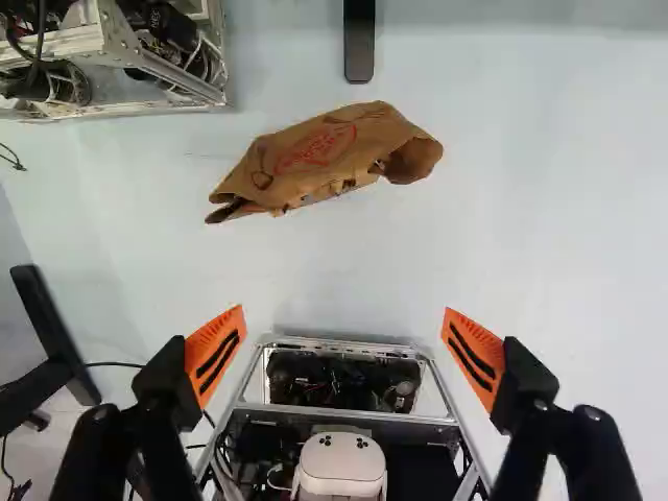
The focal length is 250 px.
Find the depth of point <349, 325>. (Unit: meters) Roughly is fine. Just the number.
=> 0.85
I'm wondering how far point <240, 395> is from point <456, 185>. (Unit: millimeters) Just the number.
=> 765
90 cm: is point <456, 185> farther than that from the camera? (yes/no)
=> No
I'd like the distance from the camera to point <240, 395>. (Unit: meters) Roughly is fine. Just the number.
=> 0.58
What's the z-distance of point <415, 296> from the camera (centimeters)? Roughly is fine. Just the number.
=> 81
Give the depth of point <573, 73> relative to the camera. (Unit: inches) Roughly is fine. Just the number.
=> 23
